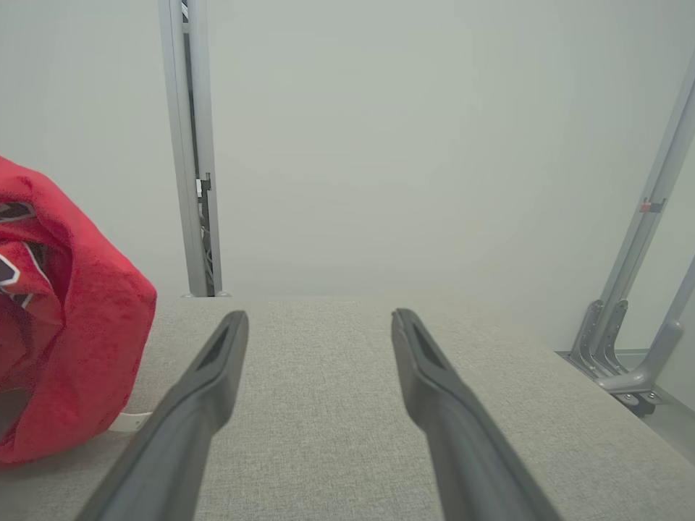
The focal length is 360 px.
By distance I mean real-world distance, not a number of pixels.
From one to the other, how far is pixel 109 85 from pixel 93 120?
0.227ft

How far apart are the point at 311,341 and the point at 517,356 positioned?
0.237 m

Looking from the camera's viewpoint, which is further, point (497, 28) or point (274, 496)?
point (497, 28)

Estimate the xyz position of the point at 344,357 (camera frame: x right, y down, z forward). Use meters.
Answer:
(-0.004, 0.102, 0.371)

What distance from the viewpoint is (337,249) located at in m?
0.809

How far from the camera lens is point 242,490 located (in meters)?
0.217

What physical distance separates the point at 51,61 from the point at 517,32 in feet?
2.762

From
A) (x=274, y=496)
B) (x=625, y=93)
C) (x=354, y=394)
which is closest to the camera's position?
(x=274, y=496)

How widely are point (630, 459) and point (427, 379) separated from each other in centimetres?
32.5

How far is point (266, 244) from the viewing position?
776 mm

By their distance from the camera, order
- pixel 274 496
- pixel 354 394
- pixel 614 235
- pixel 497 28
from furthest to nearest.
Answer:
1. pixel 614 235
2. pixel 497 28
3. pixel 354 394
4. pixel 274 496

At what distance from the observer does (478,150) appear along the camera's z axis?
786 mm

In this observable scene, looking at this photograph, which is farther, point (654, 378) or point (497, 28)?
point (654, 378)

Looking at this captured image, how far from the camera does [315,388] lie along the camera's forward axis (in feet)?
1.042

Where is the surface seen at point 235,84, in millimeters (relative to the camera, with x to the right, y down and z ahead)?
(-206, -322, 663)

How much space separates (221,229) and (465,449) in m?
0.749

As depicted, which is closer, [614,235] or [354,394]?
[354,394]

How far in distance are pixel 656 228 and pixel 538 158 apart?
1.188 ft

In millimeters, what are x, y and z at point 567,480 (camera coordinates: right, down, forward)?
(162, 162, 262)

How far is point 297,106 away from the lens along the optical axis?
0.696 m

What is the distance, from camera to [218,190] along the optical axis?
72.1 centimetres

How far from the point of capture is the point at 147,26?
0.603 m

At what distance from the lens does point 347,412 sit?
0.968 ft
